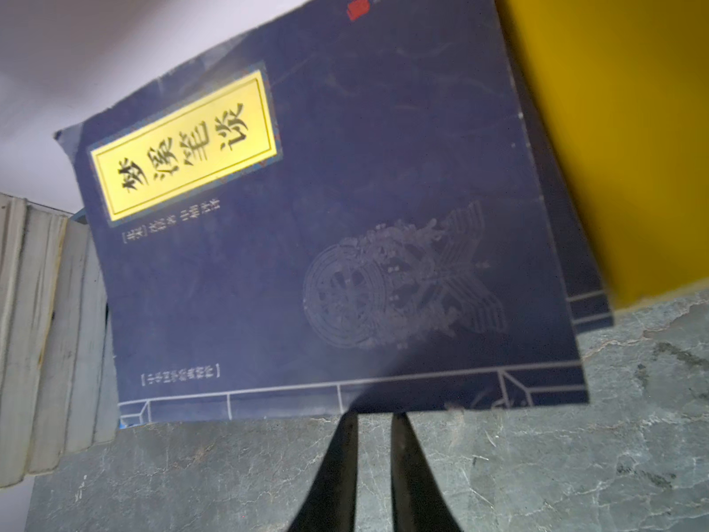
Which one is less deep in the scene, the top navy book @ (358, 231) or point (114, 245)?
It looks like the top navy book @ (358, 231) is nearer.

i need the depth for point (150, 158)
Point (150, 158) sits about 13 cm away.

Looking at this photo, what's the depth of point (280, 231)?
Close to 11 cm.

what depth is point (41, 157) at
Maybe 49 cm.

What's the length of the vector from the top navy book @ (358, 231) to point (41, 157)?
64 cm

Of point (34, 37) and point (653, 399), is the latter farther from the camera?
No

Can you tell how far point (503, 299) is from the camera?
8 cm or so.

